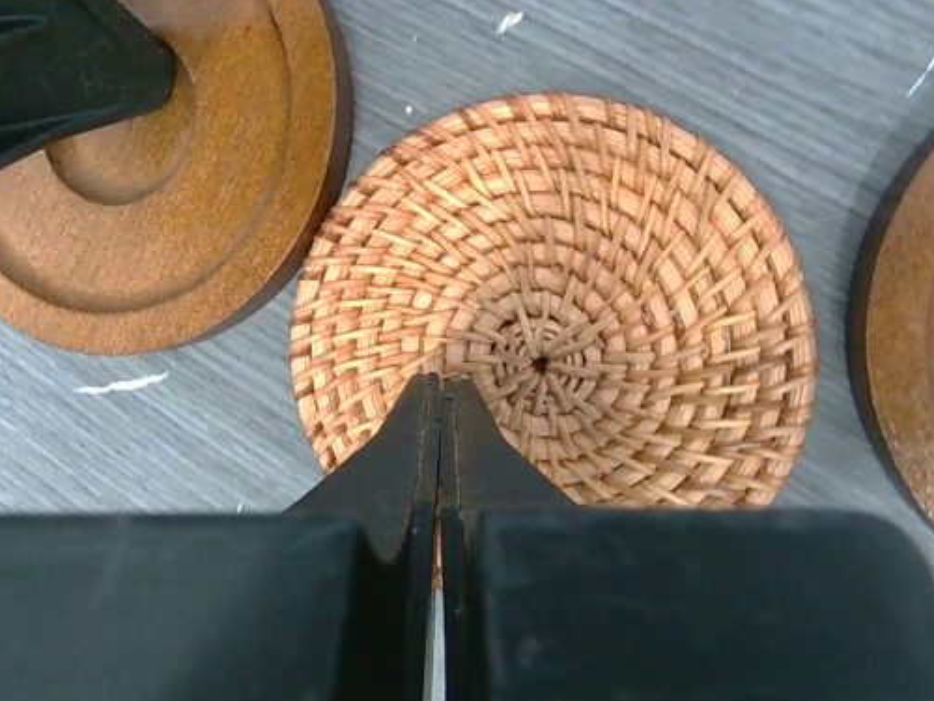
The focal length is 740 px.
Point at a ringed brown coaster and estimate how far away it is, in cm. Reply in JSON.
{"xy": [555, 249], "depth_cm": 14.8}
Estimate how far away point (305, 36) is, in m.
0.154
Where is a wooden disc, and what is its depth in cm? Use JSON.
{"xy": [135, 238], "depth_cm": 16.7}
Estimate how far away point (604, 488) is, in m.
0.146
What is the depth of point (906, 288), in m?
0.130
